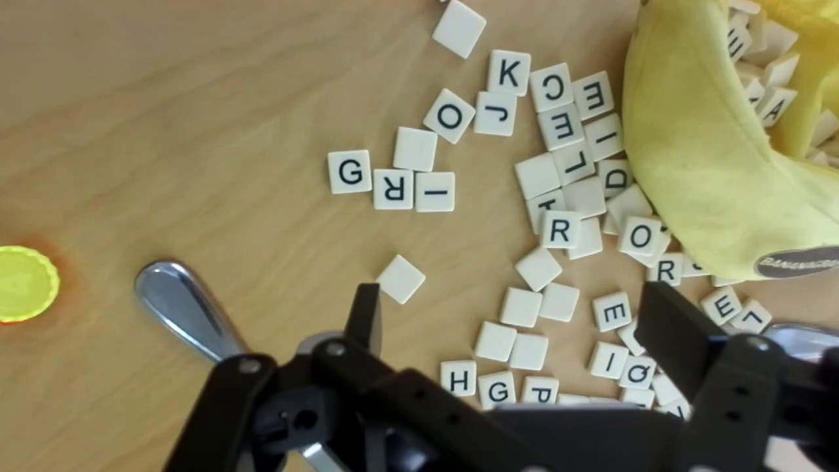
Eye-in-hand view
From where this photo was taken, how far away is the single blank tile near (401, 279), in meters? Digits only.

0.242

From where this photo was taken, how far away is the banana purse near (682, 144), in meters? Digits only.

0.212

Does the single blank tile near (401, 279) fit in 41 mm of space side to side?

Yes.

